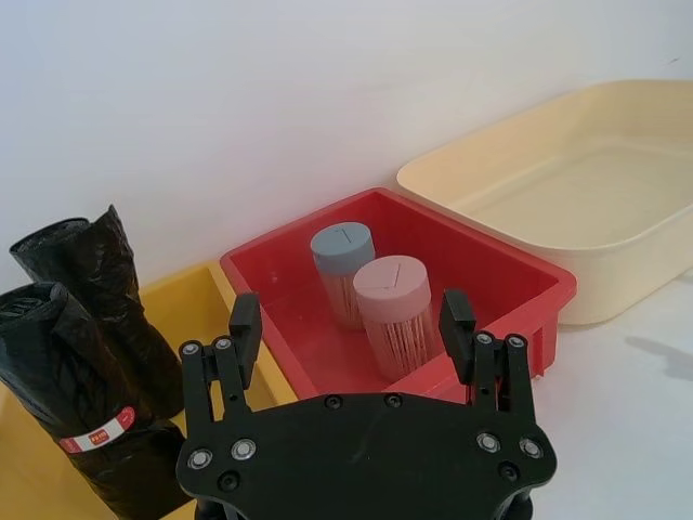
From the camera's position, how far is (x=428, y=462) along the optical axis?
0.103 m

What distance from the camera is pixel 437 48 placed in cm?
46.6

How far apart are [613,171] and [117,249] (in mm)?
557

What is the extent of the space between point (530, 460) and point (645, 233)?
26.0cm

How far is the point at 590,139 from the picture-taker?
585 mm

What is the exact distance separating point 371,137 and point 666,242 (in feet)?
0.943

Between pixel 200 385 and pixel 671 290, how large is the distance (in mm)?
390

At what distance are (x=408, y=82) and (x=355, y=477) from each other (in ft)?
1.459

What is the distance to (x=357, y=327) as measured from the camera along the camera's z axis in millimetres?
380

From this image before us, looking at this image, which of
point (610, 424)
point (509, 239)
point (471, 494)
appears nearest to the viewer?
point (471, 494)

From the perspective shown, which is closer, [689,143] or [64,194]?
[64,194]

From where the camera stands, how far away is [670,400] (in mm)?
282

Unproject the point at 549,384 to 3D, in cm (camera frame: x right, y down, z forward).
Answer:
(14.9, 8.9, 30.9)

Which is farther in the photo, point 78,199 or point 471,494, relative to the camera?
point 78,199

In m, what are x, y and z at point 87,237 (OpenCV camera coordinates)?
(-0.161, -0.015, 0.263)

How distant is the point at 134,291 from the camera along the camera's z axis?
12.01 inches

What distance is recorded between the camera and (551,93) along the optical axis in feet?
1.854

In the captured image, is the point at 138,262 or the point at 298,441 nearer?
the point at 298,441

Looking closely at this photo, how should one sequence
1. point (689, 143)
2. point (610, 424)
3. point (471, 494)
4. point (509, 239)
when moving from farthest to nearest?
point (689, 143), point (509, 239), point (610, 424), point (471, 494)

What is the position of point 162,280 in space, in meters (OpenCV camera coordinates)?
(-0.170, 0.017, 0.397)

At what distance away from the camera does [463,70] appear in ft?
1.611

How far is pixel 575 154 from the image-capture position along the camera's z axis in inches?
22.79

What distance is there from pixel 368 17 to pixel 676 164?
1.311 ft
